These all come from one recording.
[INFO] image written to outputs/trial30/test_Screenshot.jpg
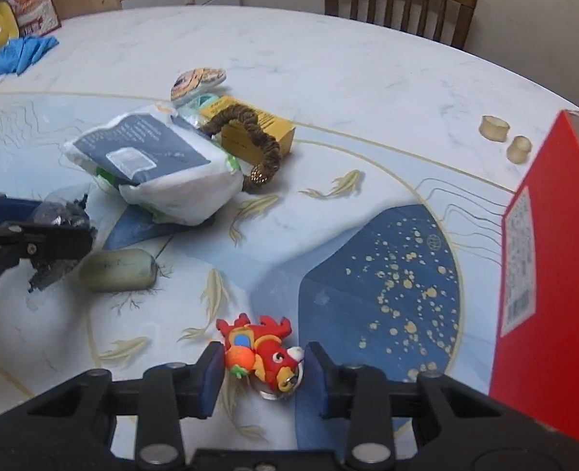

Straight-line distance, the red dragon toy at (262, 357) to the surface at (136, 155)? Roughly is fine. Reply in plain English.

The distance is about 14 centimeters.

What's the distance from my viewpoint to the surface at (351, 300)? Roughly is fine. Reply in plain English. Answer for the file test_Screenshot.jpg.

The camera is 21 centimeters from the surface at (351, 300).

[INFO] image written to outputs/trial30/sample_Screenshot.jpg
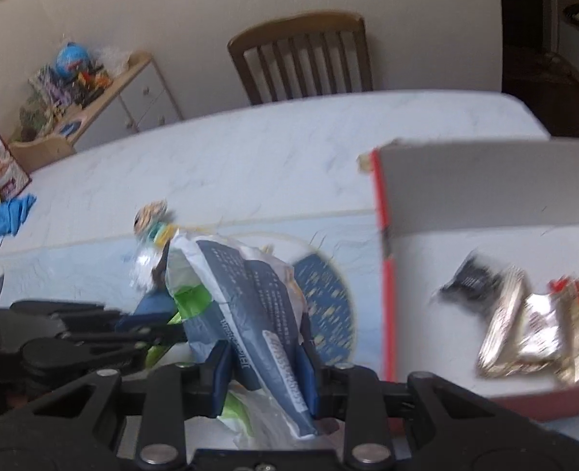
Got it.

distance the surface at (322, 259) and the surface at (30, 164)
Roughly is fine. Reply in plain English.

91 centimeters or so.

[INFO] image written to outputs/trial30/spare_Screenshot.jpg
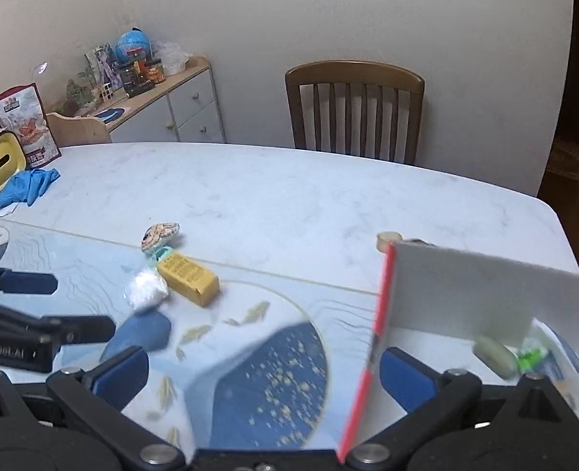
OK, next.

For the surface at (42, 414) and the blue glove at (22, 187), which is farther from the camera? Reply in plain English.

My answer is the blue glove at (22, 187).

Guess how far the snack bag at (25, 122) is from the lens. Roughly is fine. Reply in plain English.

About 70 centimeters from the camera.

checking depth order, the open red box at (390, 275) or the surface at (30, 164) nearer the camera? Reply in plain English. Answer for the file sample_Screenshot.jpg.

The open red box at (390, 275) is closest.

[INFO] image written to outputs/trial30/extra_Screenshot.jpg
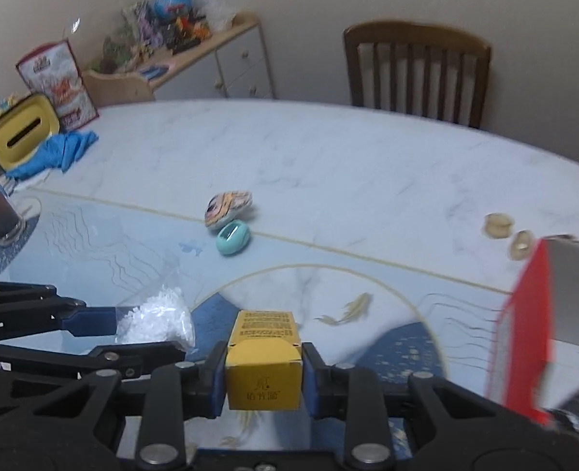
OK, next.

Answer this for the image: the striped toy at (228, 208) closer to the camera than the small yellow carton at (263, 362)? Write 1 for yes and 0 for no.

0

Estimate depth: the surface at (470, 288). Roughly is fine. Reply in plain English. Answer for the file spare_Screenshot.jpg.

29 centimeters.

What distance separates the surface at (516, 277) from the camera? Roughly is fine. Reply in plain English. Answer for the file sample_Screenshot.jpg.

26 centimeters or so.

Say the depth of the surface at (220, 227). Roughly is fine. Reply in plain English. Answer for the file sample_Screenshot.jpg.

That's 44 centimeters.

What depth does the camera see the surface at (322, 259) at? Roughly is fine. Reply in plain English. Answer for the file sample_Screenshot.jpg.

Around 37 centimeters.

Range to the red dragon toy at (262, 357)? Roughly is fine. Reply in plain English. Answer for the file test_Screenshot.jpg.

Close to 14 centimeters.

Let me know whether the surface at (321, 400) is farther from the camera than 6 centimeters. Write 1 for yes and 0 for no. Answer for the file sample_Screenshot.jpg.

1

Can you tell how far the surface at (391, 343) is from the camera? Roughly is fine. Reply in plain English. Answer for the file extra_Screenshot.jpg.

The depth is 28 centimeters.

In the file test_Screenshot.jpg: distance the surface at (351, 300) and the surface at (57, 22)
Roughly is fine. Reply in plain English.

roughly 85 centimeters

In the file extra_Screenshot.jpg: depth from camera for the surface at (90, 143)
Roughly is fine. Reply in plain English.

That's 66 centimeters.

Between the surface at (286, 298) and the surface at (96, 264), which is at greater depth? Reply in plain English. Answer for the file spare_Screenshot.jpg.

I think the surface at (96, 264).

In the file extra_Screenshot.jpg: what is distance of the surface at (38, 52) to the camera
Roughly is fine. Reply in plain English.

60 centimeters from the camera.

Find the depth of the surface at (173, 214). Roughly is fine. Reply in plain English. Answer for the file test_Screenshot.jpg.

It's 21 centimeters away.

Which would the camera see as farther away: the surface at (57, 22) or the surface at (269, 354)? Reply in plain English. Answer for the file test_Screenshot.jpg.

The surface at (57, 22).

